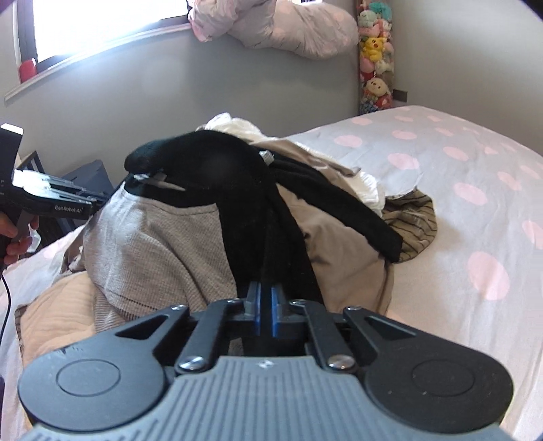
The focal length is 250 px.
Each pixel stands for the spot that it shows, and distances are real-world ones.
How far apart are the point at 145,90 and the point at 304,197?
111.0 centimetres

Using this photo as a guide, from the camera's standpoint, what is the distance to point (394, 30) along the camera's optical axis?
1.279 m

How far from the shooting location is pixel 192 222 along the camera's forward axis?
21.9cm

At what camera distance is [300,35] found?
3.570 ft

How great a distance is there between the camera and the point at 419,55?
125.9 cm

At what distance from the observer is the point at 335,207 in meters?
0.270

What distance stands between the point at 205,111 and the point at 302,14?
821mm

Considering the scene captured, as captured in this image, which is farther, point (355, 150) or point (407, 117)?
point (407, 117)

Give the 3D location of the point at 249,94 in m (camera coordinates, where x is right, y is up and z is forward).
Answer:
(-0.095, 0.753, 1.283)

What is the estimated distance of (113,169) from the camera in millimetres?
1066

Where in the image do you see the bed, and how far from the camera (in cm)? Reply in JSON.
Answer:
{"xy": [458, 216], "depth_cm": 34.6}

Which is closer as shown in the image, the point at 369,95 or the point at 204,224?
the point at 204,224

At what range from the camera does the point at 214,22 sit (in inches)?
29.75

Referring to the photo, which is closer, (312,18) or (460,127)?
(460,127)

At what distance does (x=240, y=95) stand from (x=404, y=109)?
2.783 ft

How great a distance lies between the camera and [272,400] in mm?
44

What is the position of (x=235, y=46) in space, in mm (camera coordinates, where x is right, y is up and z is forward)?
(-164, 947, 1065)

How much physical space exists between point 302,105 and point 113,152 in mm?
1180
